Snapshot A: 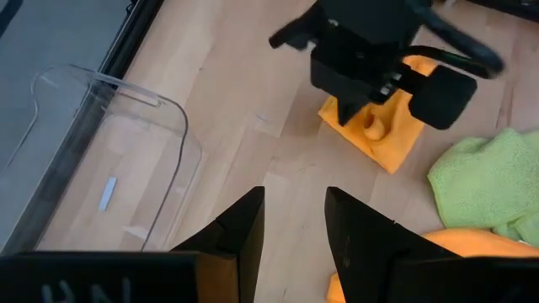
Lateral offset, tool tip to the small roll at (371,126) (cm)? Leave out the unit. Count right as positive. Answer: +11.4
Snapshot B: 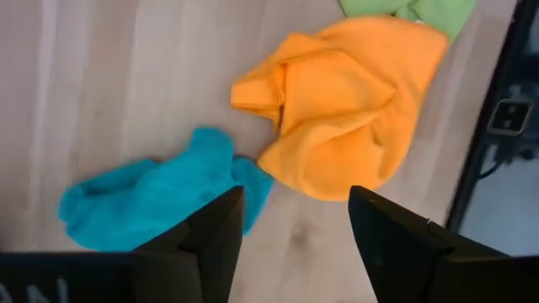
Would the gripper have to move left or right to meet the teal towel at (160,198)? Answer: left
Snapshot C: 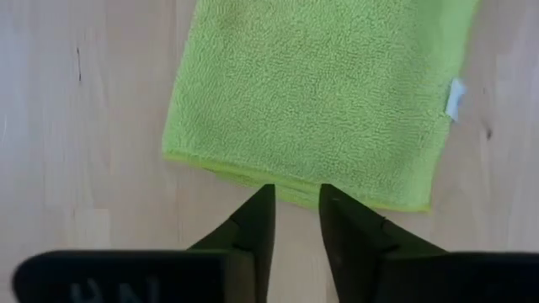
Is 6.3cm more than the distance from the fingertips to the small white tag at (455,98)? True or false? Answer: False.
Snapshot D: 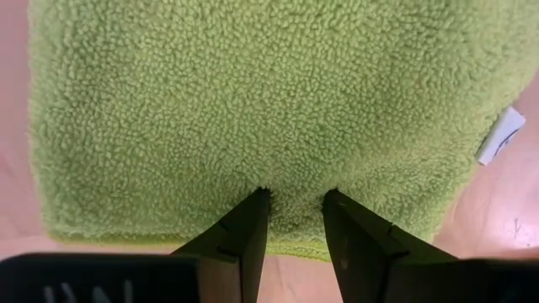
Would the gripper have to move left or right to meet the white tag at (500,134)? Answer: right
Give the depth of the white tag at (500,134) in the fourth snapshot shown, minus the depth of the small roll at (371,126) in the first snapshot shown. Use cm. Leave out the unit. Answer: -23.9
